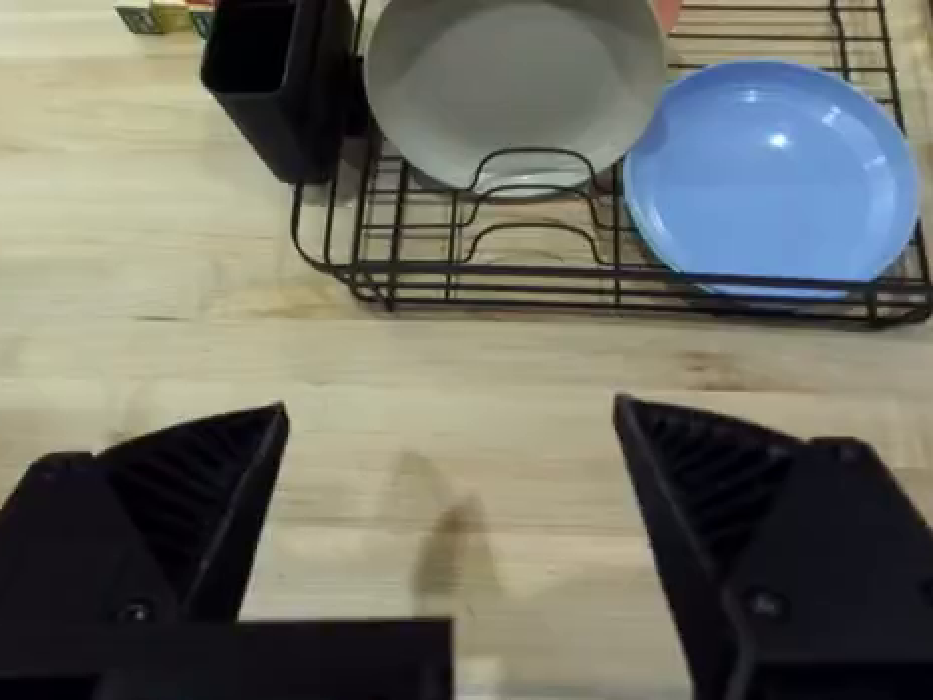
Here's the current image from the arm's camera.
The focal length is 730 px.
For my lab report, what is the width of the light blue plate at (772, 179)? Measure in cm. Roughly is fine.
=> About 18 cm.
